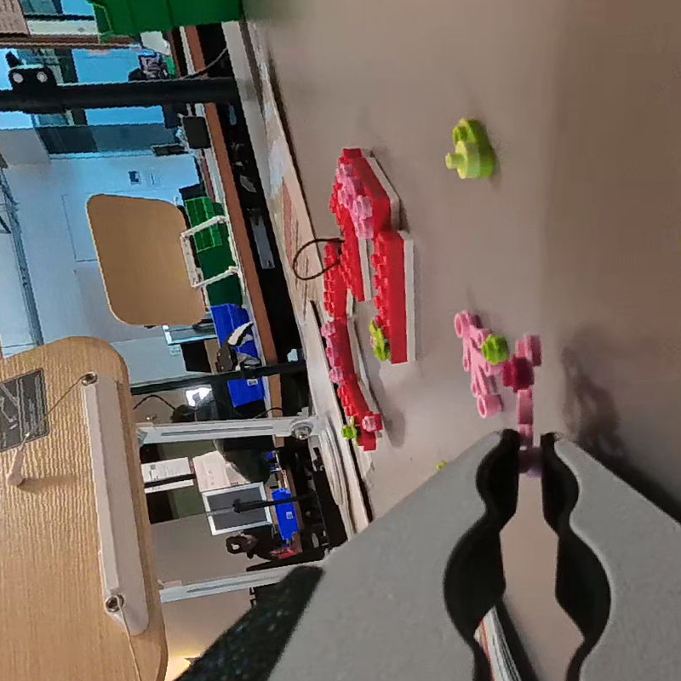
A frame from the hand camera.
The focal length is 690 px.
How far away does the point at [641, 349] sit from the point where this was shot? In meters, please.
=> About 0.113 m
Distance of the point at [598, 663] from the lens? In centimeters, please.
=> About 6.9 cm
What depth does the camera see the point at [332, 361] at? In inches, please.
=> About 15.3 in
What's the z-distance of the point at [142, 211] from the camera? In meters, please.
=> About 2.191 m
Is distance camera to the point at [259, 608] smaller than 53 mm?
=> Nope
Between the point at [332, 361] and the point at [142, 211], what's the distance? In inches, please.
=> About 74.4 in
